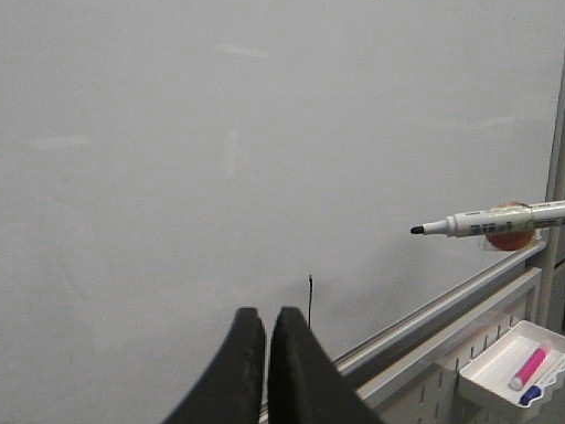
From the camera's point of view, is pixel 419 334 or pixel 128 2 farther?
pixel 419 334

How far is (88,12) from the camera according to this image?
0.264 m

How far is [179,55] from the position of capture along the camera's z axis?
303 mm

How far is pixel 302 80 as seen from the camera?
374mm

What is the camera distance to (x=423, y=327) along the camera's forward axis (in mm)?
568

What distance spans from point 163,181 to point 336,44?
6.69 inches

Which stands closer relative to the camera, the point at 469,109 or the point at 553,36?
the point at 469,109

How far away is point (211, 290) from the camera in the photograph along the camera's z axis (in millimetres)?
350

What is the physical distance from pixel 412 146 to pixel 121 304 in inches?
11.67

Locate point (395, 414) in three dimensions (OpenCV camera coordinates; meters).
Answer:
(0.112, 0.201, 0.556)

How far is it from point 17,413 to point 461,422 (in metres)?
0.566

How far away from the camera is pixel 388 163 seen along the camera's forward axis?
0.467 metres

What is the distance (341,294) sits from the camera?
17.73 inches

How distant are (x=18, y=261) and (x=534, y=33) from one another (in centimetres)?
59.7

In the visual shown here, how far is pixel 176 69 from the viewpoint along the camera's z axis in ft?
0.993

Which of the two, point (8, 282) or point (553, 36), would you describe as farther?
point (553, 36)

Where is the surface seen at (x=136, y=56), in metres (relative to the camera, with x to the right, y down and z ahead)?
(-0.078, -0.082, 0.285)

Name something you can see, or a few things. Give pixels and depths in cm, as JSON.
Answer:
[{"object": "small white tray", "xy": [515, 367], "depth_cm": 69.4}]
